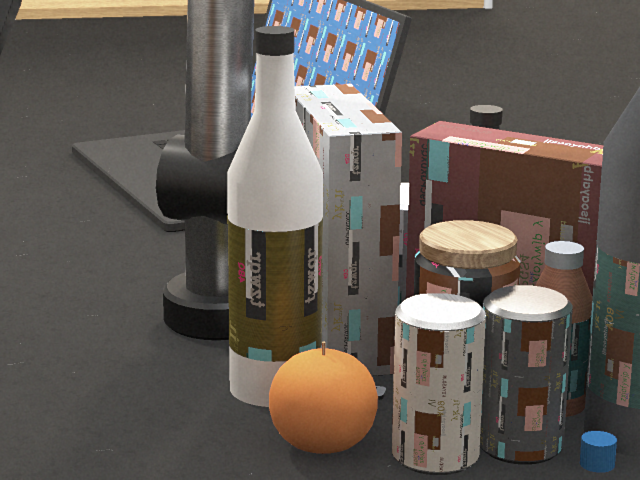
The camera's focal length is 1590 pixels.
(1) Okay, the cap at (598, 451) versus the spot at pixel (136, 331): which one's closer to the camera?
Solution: the cap at (598, 451)
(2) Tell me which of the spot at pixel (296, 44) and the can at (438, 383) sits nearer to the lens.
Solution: the can at (438, 383)
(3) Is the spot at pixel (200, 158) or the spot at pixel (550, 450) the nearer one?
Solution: the spot at pixel (550, 450)
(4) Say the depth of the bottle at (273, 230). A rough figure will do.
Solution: around 1.2 metres
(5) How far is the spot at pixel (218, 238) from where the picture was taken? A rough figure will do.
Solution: around 1.4 metres
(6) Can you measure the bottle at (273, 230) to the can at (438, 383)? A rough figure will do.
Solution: around 0.2 metres
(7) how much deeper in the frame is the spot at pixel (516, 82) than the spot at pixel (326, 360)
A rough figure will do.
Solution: around 1.2 metres
